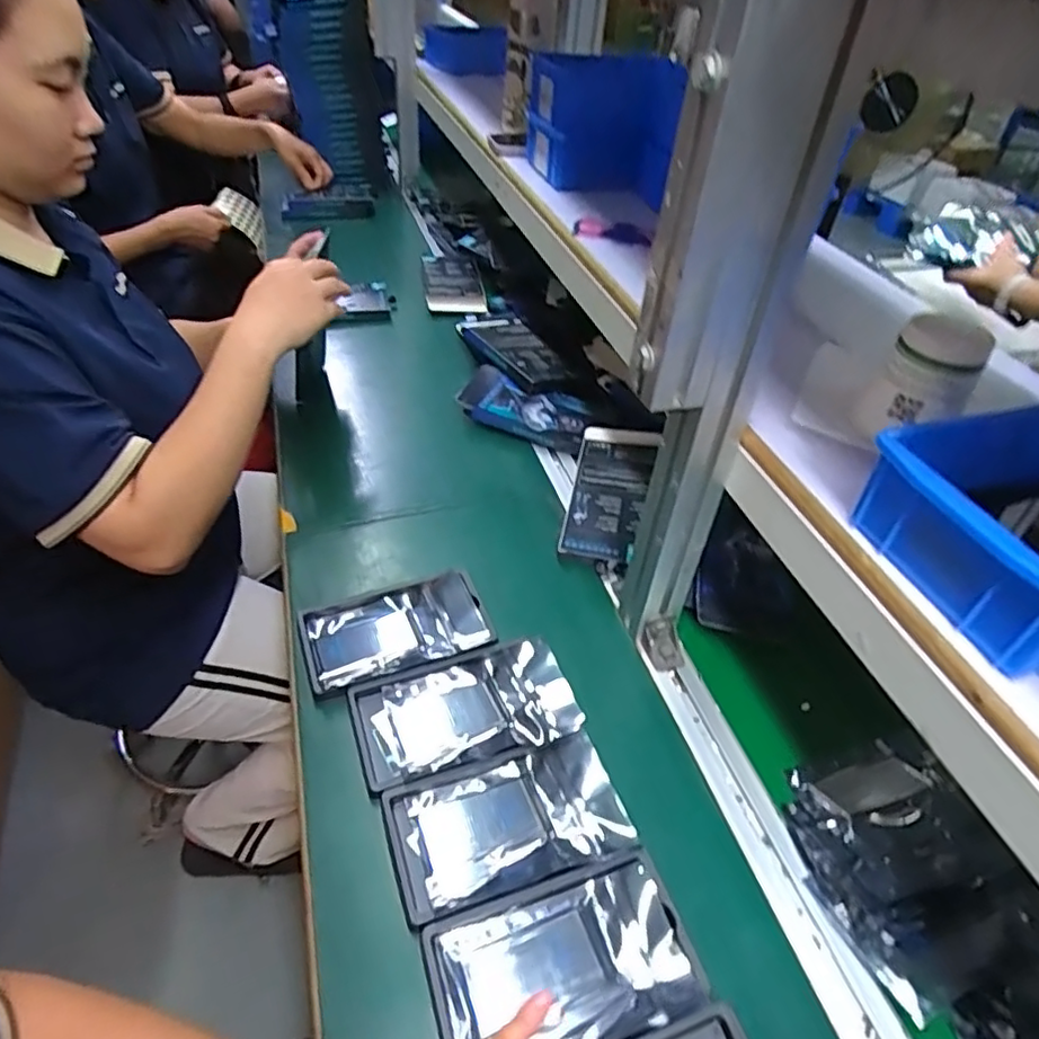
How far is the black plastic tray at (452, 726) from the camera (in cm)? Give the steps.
Opposite edges: (358, 744), (568, 680)
Physical span ≈ 17.6 cm
Apparent span = √((568 − 358)² + (744 − 680)²) = 220 px
Focal length ≈ 660 px
Depth = focal length × physical span / apparent span = 660 × 17.6 / 220 = 52.8 cm
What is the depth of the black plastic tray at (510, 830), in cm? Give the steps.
Opposite edges: (395, 868), (613, 786)
Physical span ≈ 16.6 cm
Apparent span = √((613 − 395)² + (868 − 786)²) = 233 px
Depth = focal length × physical span / apparent span = 660 × 16.6 / 233 = 47.0 cm
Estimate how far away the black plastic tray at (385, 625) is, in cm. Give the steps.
Opposite edges: (304, 657), (480, 603)
Physical span ≈ 16.3 cm
Apparent span = √((480 − 304)² + (657 − 603)²) = 184 px
Depth = focal length × physical span / apparent span = 660 × 16.3 / 184 = 58.5 cm
